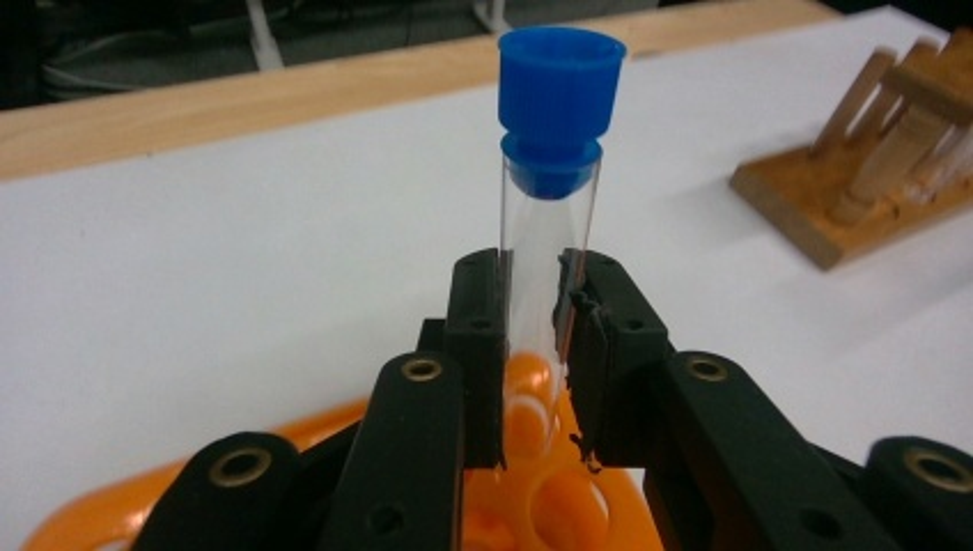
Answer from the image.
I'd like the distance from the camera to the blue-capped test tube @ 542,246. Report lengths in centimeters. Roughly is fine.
7 cm
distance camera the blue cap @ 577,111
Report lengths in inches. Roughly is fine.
2 in
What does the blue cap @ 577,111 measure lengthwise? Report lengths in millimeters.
20 mm
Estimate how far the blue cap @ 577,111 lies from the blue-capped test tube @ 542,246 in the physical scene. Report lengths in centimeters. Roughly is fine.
2 cm
